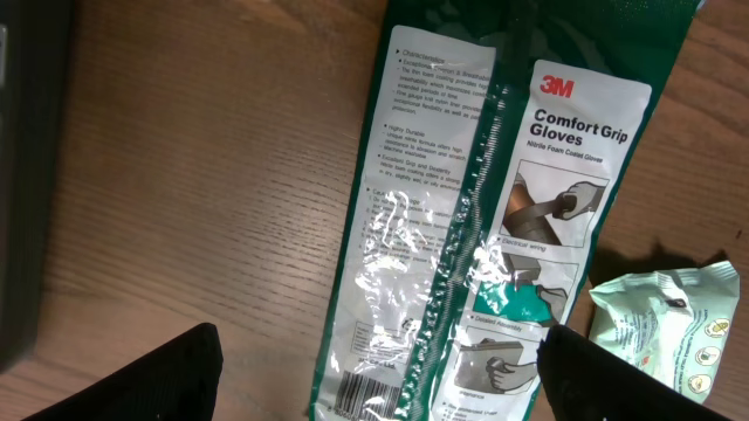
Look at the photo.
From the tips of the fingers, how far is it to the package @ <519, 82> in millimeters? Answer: That's about 142 mm.
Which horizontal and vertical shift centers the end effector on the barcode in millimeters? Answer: It needs 6 mm to the left and 130 mm down.
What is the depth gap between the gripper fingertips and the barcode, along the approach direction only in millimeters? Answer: Close to 85 mm.
